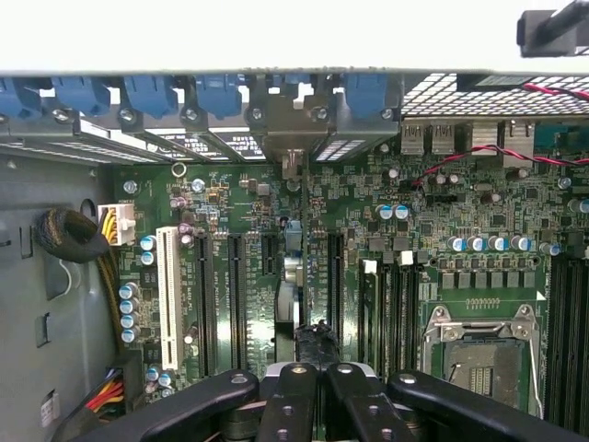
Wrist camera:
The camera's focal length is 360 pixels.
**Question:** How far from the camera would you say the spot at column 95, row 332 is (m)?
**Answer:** ~0.210 metres.

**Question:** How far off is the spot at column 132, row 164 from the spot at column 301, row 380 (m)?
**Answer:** ~0.168 metres.

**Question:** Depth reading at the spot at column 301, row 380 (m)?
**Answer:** ~0.100 metres.

